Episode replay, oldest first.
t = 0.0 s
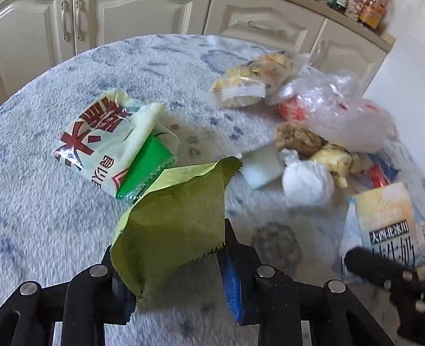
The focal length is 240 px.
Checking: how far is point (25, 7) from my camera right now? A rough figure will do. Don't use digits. Four hundred seventeen millimetres.
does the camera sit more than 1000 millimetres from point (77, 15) No.
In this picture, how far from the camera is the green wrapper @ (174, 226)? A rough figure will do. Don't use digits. Eighty-seven millimetres.
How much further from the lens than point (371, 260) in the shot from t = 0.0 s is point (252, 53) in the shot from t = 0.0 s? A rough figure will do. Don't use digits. One hundred ninety-three millimetres.
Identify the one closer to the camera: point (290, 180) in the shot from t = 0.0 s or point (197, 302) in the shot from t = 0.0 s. Point (197, 302) in the shot from t = 0.0 s.
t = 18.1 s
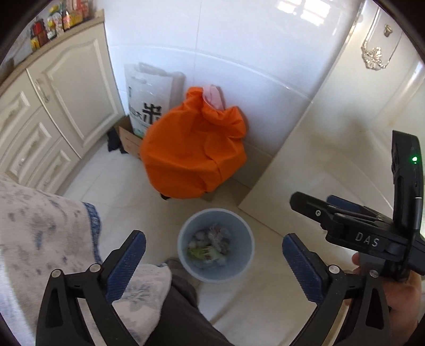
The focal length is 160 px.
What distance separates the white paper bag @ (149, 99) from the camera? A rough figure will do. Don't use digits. Five hundred one millimetres.
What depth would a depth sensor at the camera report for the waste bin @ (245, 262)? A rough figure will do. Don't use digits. Five hundred eleven millimetres.
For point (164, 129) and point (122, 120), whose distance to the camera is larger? Point (122, 120).
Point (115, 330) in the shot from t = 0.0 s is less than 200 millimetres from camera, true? Yes.
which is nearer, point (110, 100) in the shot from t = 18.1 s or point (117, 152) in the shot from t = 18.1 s Point (110, 100) in the shot from t = 18.1 s.
